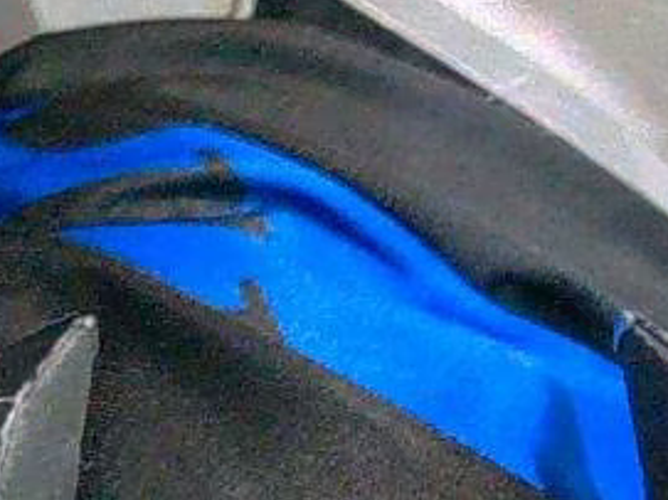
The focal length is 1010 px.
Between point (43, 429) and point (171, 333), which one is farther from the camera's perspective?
point (171, 333)

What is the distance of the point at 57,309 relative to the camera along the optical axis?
11.4cm

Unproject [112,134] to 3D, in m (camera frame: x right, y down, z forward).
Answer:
(-0.032, -0.017, 0.142)

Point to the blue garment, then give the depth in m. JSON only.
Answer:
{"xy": [346, 277], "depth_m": 0.126}

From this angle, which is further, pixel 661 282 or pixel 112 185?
pixel 661 282

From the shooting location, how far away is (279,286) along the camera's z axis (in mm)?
121

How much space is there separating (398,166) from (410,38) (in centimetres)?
5.3

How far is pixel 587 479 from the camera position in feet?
0.390

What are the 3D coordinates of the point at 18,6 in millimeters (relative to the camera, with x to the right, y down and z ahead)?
(-57, -44, 173)

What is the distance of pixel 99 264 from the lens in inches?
4.71

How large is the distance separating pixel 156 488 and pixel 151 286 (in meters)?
0.025

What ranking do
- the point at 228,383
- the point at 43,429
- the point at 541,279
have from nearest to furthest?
1. the point at 43,429
2. the point at 228,383
3. the point at 541,279

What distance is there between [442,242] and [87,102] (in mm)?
58

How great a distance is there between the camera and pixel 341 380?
0.113 m

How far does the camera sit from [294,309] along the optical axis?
4.68 inches

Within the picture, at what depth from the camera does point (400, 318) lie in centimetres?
12.3

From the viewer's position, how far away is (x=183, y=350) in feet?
0.370
